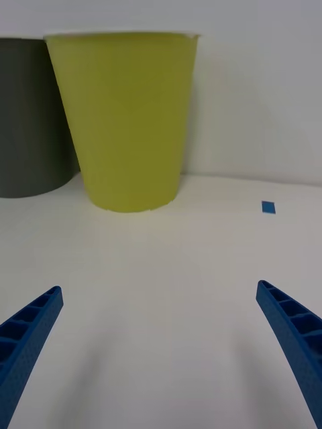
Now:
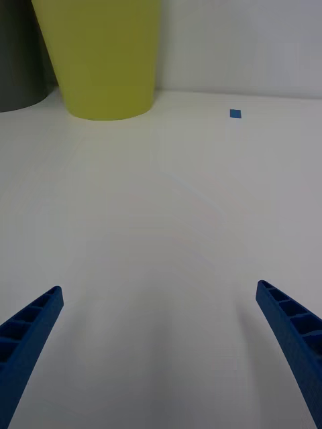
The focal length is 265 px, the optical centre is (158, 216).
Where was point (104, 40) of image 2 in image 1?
[130, 138]
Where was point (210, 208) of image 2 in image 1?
[244, 360]
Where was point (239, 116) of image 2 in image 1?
[273, 210]
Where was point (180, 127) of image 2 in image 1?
[207, 224]
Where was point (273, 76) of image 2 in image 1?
[309, 165]
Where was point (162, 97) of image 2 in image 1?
[189, 183]
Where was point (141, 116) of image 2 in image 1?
[165, 207]
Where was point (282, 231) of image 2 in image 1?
out of view
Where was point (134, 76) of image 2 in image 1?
[159, 169]
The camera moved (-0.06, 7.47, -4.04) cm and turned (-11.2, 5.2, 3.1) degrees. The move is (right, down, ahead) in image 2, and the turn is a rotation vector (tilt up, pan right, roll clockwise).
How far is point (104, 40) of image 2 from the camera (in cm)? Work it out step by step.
Same point in image 1: (130, 138)
Lens distortion: too large to triangulate
Depth by eye ≈ 34.6 cm
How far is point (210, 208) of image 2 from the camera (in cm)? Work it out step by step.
Same point in image 1: (244, 360)
Lens distortion: small
Without the rotation = (244, 360) rotated by (11.2, -5.2, -3.1) degrees = (218, 292)
Parallax in y = 292 - 208 = 84 px
Pixels from centre = 292 - 216 = 76 px
Depth = (focal length * move down - pixels from centre * move ahead) / parallax = (265 * 7.47 - 76 * (-4.04)) / 84 = (1979.55 - (-307.04)) / 84 = 2286.59 / 84 = 27.2 cm
